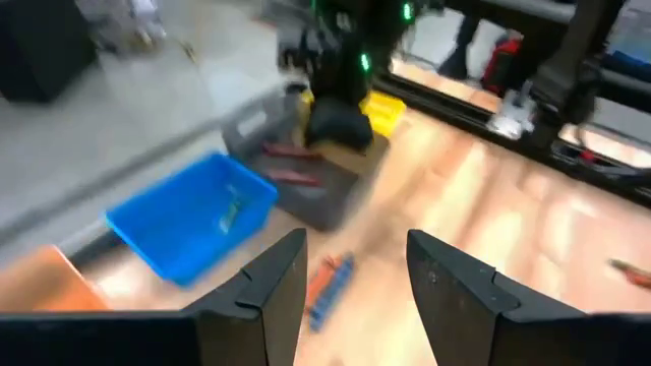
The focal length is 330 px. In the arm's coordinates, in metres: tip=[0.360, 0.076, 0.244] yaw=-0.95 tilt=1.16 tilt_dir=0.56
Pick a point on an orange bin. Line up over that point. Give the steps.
Orange bin: at (44, 285)
Going straight down, the gripper lands: below the picture
Offset right in the picture ~ -0.256 m
Offset up in the picture ~ 0.094 m
Picture right, in the arm's axes = (cos(yaw), sin(yaw)) = (cos(-0.95), sin(-0.95)) = (0.582, -0.813)
Picture up, in the arm's axes = (-sin(yaw), cos(yaw)) = (0.813, 0.582)
Move = offset right * picture right + offset up * picture up = -0.256 * (0.582, -0.813) + 0.094 * (0.813, 0.582) = (-0.073, 0.263) m
Goal = tip + move = (0.360, 0.076) + (-0.073, 0.263) = (0.287, 0.339) m
Distance to move = sqrt((-0.073)**2 + 0.263**2) = 0.273 m
Lined up before the move (within 0.02 m)? 0.273 >= 0.02, so no
